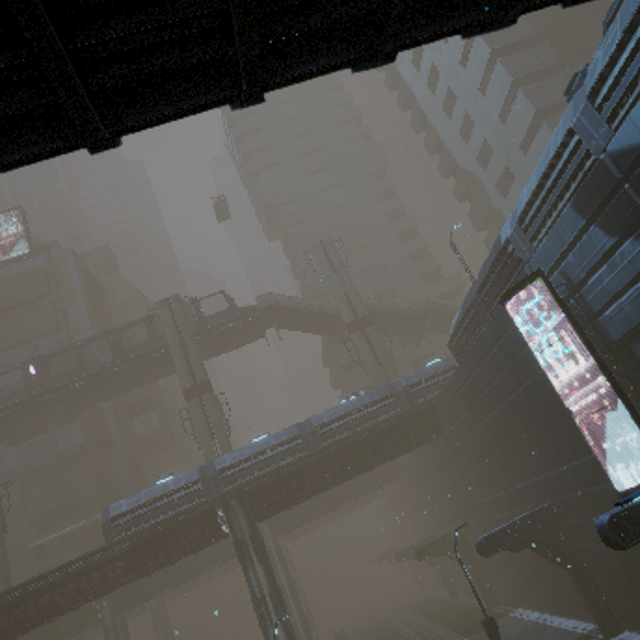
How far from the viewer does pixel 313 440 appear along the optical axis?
35.7 metres

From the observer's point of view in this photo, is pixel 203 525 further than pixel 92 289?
No

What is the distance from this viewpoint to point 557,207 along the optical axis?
17.2 metres

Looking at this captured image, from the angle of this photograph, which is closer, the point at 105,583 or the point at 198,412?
the point at 105,583

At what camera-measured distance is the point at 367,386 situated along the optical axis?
62.4 m

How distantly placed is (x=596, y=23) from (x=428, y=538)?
145 feet

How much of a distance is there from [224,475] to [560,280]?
23.5 meters

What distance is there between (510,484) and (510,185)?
25.0 metres

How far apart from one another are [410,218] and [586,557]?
168 ft

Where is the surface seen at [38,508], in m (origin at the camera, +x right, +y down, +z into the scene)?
(-25.80, 16.91, 58.87)

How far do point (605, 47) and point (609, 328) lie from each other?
24.7 feet

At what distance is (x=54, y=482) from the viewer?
5945 cm

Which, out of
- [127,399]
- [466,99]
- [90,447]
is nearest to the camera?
[466,99]

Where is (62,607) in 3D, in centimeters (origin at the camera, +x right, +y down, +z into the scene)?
(-1321, 1454, 3366)

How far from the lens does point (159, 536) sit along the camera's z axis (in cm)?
3437

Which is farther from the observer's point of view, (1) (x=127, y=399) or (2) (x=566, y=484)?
(1) (x=127, y=399)

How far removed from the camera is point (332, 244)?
5267 centimetres

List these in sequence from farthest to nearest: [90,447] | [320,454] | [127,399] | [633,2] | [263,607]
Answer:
[127,399] > [90,447] > [320,454] > [263,607] > [633,2]

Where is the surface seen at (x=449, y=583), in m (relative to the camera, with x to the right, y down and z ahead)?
(10.85, 21.36, 52.16)

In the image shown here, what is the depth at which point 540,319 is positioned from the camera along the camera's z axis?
65.2 feet

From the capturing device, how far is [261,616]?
33.6 metres

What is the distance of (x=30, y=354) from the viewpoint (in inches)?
2385

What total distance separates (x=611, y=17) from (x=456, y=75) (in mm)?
32729
